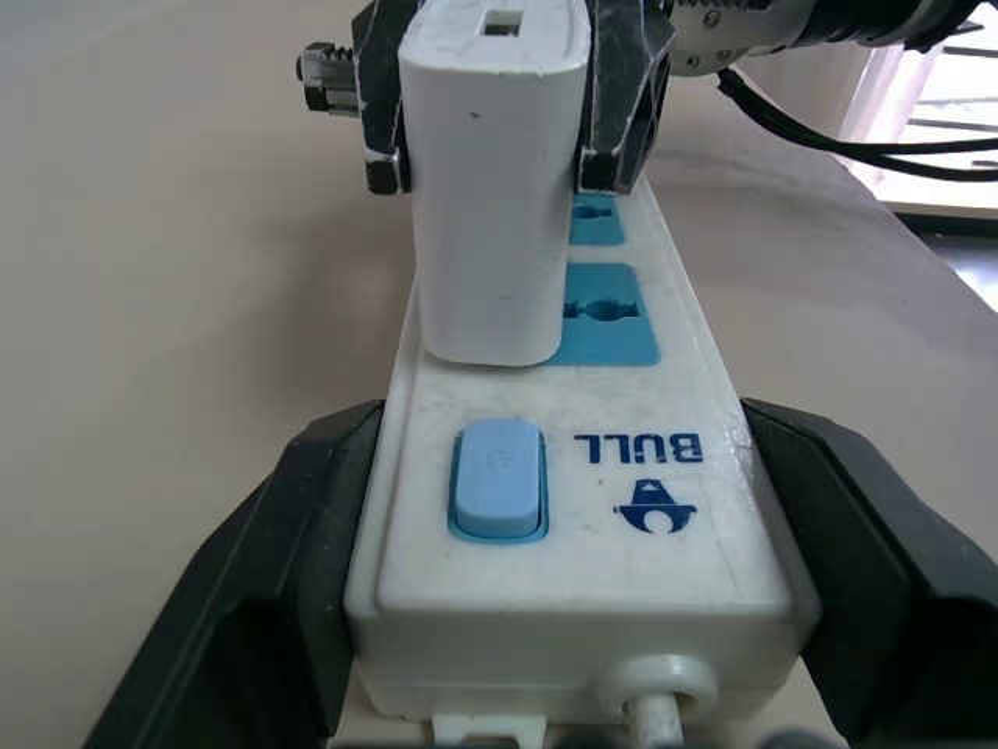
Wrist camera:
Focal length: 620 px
- the blue switch - width: 1.2cm
